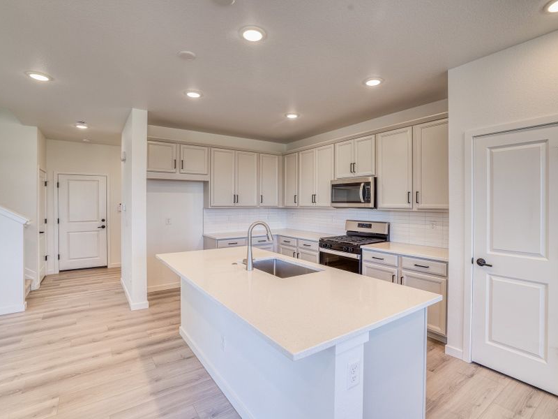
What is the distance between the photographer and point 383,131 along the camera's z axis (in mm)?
3598

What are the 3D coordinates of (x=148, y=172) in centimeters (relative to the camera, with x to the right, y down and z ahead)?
(-184, -52, 429)

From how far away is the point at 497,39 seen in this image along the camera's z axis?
2056 mm

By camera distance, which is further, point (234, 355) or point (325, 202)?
point (325, 202)

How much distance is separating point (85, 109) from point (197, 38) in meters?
2.55

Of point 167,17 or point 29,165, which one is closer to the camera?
point 167,17

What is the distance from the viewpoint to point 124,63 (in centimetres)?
255

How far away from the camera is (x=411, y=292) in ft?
5.79

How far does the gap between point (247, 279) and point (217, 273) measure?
30 cm

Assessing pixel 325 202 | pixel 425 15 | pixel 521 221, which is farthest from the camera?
pixel 325 202

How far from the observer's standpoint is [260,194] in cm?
527

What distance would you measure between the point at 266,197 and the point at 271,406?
12.9 feet

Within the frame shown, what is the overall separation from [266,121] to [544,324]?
12.3ft

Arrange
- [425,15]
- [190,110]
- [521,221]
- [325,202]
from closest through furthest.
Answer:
[425,15], [521,221], [190,110], [325,202]

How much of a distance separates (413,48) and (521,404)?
2661mm

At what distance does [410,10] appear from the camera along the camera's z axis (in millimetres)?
1749

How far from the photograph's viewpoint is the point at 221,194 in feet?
16.0

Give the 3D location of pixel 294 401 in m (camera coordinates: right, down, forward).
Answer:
(0.08, 0.95, 1.46)

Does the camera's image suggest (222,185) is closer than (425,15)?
No

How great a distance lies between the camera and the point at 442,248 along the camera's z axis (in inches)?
128

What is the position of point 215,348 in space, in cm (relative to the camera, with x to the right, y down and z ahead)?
(-50, 110, 236)

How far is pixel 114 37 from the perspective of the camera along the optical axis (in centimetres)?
214

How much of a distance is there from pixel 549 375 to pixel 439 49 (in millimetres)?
2529
